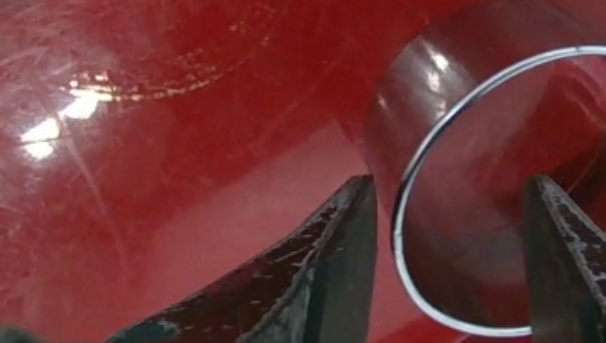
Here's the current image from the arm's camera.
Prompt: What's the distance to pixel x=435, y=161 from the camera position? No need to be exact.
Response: The distance between the lens and pixel x=435, y=161 is 168 millimetres.

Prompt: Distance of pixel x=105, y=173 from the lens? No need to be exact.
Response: Measured from the camera, pixel x=105, y=173 is 170 millimetres away.

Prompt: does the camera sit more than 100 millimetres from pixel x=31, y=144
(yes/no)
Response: yes

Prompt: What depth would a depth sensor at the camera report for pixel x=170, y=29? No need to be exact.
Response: The image puts pixel x=170, y=29 at a depth of 155 millimetres.

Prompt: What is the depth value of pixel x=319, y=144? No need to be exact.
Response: Pixel x=319, y=144 lies at roughly 172 millimetres from the camera.

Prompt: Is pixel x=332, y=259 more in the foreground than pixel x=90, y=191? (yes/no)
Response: yes

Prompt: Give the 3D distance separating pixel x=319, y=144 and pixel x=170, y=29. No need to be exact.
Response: The estimated distance from pixel x=170, y=29 to pixel x=319, y=144 is 41 millimetres.

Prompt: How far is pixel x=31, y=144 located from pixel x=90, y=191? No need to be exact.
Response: A straight line from pixel x=31, y=144 to pixel x=90, y=191 would be 15 millimetres long.

